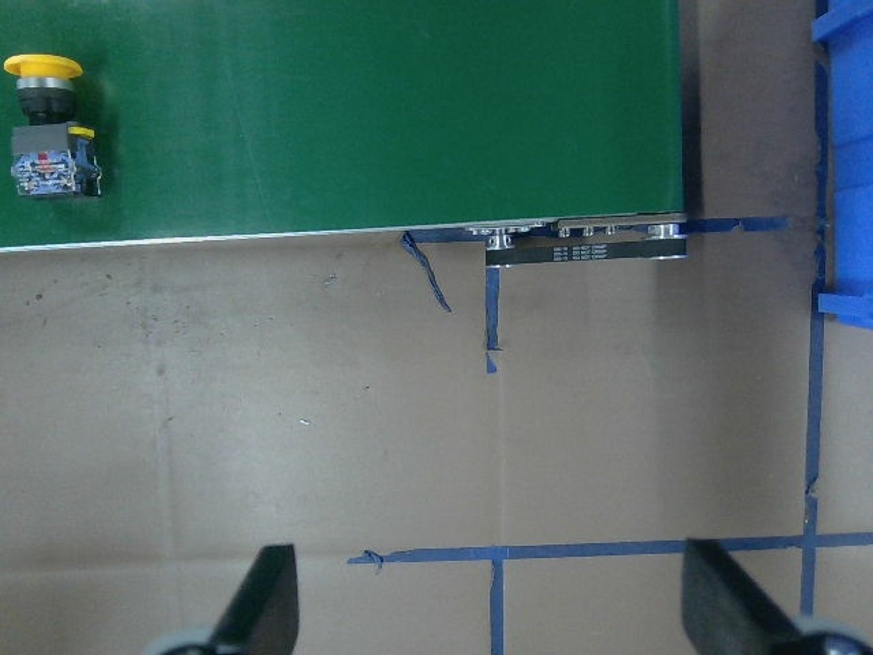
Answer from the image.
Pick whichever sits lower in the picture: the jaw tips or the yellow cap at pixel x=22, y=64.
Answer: the jaw tips
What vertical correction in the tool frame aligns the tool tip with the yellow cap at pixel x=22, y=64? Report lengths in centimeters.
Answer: up 18.6
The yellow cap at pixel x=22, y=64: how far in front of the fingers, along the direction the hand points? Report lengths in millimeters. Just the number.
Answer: 224
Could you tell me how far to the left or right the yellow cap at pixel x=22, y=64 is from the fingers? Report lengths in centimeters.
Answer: left 25.3
